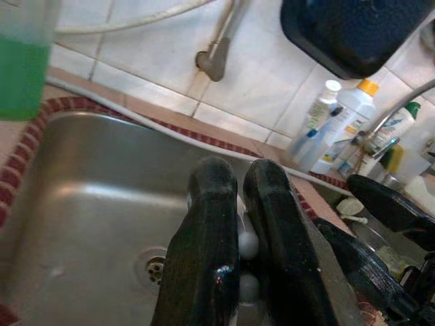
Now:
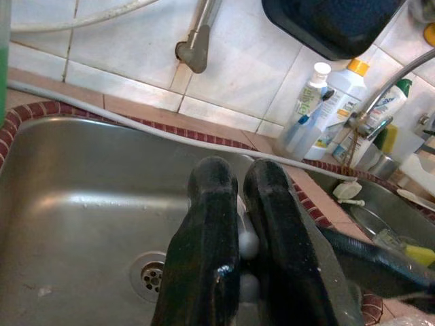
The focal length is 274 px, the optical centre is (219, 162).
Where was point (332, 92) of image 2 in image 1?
[341, 108]
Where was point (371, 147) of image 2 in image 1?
[377, 165]
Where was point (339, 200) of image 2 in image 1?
[342, 216]
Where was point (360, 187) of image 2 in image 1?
[364, 204]
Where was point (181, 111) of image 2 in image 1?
[195, 116]
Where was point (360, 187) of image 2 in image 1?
[363, 205]
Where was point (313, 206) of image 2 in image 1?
[316, 215]
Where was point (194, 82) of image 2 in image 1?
[211, 90]
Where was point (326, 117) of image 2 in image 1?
[334, 133]
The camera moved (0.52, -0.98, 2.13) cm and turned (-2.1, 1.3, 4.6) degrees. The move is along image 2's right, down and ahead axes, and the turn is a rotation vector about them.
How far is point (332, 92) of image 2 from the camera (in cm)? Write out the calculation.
Match in image 1: (341, 108)
Lens distortion: small
With the camera's turn undone = (341, 108) rotated by (2.1, -1.3, -4.6) degrees = (330, 89)
Shift in y = 89 - 92 = -3 px, too small to triangulate
Depth by eye: about 45.8 cm
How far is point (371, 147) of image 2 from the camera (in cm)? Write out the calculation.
Match in image 1: (377, 165)
Lens distortion: small
With the camera's turn undone = (377, 165) rotated by (2.1, -1.3, -4.6) degrees = (368, 143)
Shift in y = 143 - 147 = -4 px, too small to triangulate
Depth by eye: about 69.0 cm
